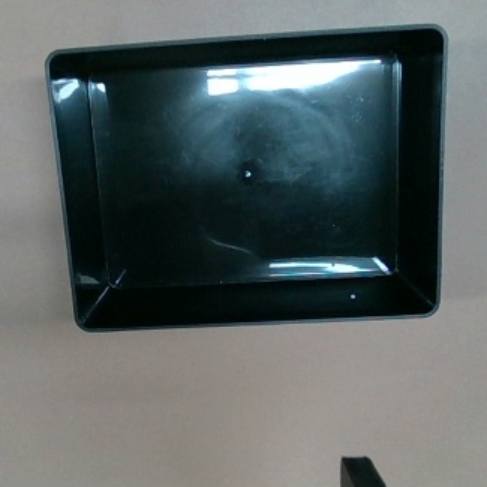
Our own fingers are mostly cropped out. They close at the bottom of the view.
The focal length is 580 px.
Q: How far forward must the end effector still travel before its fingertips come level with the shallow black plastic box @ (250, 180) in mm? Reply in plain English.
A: That'd be 431 mm.
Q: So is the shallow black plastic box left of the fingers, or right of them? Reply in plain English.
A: The answer is right.
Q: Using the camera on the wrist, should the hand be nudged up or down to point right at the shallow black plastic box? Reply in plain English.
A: Should be up.
